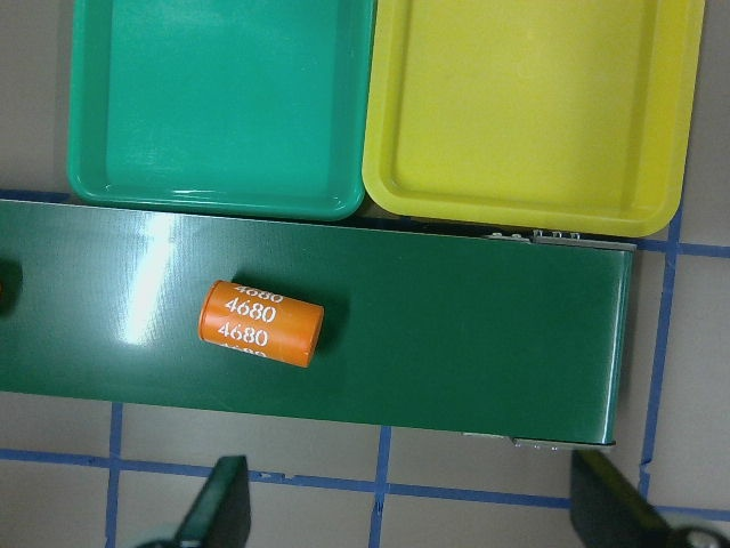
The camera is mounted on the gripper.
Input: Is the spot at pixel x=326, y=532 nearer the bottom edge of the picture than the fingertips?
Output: yes
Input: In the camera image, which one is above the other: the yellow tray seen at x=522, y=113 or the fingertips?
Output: the yellow tray seen at x=522, y=113
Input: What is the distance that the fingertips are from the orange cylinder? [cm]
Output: 24.3
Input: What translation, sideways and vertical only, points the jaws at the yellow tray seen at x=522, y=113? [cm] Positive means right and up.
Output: [+12.2, +16.3]
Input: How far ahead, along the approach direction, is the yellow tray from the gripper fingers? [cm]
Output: 32.2
